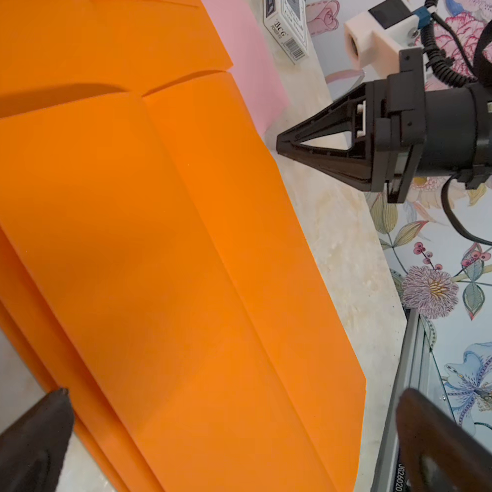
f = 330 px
**Question:** Which way in the image should the gripper move, vertically, to close in on the small printed box at (284, 5)? Reply with up or down.
**Answer:** up

**Question:** gripper left or right of the small printed box at (284, 5)?
**Answer:** left

